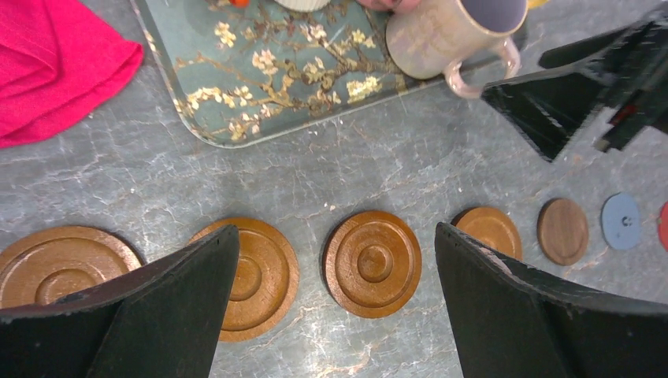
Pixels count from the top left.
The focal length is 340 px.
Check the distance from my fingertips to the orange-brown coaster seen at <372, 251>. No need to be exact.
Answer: About 21 cm straight-line.
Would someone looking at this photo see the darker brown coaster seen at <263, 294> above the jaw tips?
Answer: No.
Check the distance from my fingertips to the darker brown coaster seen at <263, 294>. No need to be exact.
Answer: About 19 cm straight-line.
